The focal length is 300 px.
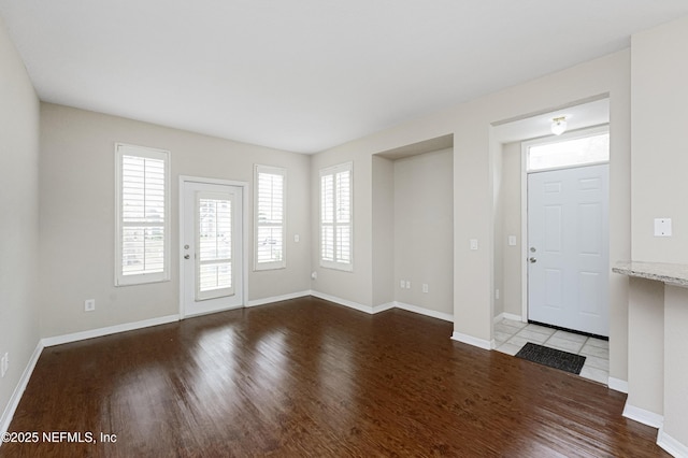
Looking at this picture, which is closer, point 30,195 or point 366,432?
point 366,432

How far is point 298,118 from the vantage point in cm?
393

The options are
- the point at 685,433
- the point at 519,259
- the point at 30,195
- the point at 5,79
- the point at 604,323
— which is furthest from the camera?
the point at 519,259

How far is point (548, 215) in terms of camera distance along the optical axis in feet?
13.1

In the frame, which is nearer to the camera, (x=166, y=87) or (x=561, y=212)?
(x=166, y=87)

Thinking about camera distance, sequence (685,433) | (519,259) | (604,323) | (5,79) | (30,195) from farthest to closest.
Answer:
(519,259) > (604,323) > (30,195) > (5,79) > (685,433)

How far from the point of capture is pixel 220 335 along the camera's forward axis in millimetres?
3746

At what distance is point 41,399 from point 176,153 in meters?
3.14

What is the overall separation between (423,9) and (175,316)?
464 cm

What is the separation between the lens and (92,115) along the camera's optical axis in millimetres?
3676

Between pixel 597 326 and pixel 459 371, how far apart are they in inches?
83.1

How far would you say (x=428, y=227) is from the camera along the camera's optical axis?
4.60 meters

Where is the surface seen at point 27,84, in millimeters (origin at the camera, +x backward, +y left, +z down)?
(-2744, 2917, -1332)

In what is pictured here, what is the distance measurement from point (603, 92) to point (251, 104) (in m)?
3.45

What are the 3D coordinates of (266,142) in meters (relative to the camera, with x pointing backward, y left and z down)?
(-5.03, 1.32, -1.46)

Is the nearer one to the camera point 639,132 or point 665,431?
point 665,431

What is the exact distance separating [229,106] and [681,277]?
411cm

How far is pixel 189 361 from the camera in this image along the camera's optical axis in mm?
3031

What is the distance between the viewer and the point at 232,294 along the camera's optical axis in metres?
4.92

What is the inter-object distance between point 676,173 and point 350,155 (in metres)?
3.79

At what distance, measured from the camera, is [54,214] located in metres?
3.43

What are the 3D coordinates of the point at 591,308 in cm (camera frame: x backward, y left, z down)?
(-364, -303, 96)

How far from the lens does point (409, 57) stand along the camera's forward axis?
2.55m
